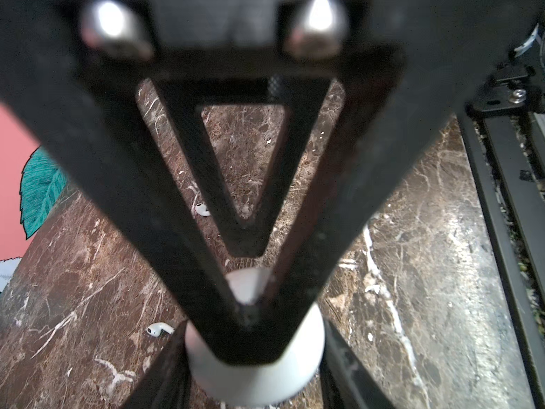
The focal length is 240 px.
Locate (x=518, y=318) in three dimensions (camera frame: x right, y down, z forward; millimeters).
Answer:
(186, 81, 199)

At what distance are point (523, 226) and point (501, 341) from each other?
95 millimetres

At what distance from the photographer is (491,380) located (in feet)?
0.616

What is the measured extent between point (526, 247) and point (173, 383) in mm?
283

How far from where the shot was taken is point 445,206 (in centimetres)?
24.8

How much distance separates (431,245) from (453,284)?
34 millimetres

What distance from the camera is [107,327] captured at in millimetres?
300

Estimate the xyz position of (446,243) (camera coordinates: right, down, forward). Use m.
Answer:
(0.159, 0.033, 0.234)

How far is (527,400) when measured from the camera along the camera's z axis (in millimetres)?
180

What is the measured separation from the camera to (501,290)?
0.685ft

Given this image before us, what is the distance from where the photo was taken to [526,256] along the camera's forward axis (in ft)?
0.717

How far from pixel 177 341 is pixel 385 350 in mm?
194

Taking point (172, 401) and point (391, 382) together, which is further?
point (391, 382)

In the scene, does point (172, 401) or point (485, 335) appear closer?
point (172, 401)

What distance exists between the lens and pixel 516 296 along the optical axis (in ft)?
0.673

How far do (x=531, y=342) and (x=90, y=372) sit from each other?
1.423ft

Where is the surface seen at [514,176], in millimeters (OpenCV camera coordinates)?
(229, -26, 244)

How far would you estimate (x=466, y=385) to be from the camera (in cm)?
19.0

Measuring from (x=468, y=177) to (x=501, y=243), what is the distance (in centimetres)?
6.4

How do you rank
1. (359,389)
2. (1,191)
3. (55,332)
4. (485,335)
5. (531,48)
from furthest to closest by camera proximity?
(1,191) > (55,332) > (531,48) > (485,335) > (359,389)

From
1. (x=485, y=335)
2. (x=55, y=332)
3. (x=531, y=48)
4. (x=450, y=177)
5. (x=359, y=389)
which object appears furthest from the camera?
(x=55, y=332)

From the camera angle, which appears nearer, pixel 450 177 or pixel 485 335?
pixel 485 335

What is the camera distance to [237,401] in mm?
80
